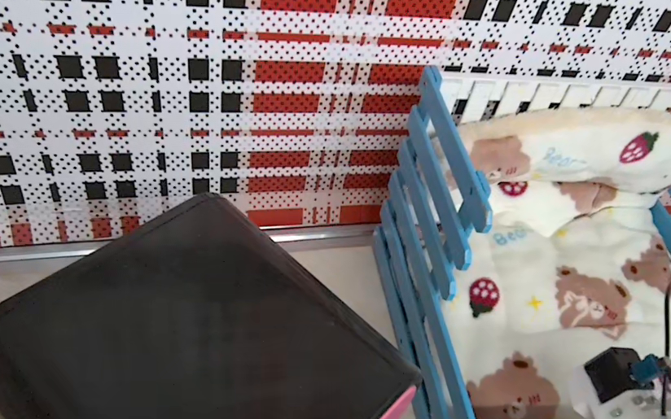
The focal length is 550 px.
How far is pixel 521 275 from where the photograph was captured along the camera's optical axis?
19.94 inches

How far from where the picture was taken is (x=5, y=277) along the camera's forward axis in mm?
528

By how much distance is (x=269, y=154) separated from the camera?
0.614 meters

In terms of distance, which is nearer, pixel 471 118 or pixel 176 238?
pixel 176 238

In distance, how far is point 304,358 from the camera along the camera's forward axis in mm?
308

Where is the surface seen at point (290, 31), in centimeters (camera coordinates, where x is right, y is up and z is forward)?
(-4.2, 14.7, 52.3)

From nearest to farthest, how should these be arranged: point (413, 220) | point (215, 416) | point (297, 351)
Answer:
point (215, 416) → point (297, 351) → point (413, 220)

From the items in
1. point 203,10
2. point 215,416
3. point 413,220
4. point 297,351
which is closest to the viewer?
point 215,416

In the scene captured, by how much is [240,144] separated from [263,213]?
0.328 ft

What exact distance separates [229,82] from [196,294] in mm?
274

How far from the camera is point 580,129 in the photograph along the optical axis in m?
0.506

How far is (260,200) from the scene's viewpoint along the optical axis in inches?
25.79

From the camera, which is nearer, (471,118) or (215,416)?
(215,416)

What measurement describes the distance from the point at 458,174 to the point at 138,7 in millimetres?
291

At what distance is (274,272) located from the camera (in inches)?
13.69

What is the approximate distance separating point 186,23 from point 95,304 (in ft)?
0.897

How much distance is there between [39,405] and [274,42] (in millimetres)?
363

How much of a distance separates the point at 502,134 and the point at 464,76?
2.25 inches

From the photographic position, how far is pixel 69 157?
554mm

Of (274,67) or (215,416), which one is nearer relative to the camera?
(215,416)

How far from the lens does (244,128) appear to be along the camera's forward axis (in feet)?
1.919

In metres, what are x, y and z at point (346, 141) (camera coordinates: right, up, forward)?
(0.011, 0.066, 0.627)

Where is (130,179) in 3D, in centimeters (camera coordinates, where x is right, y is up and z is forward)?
(-21.9, 2.7, 59.0)
